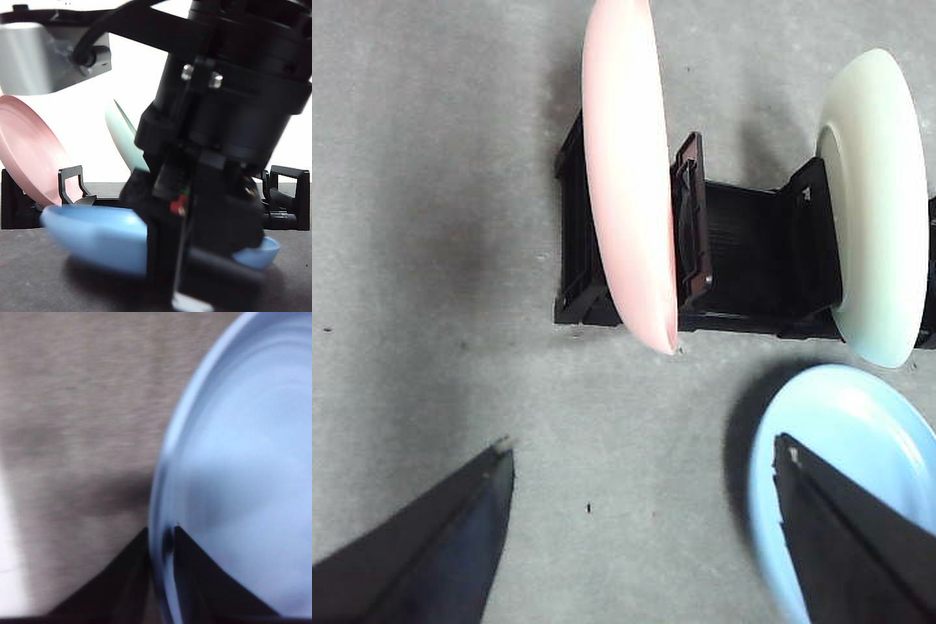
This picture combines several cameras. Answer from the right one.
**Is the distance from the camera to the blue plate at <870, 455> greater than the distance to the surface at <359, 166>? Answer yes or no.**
Yes

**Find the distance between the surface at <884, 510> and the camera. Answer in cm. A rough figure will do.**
9 centimetres or so.

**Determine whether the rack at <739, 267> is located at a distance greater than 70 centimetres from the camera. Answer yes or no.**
No

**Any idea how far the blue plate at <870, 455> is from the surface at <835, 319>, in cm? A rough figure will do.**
Looks like 11 centimetres.

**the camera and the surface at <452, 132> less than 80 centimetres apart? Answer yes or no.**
Yes

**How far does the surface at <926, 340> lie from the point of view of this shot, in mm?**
That's 472 millimetres.

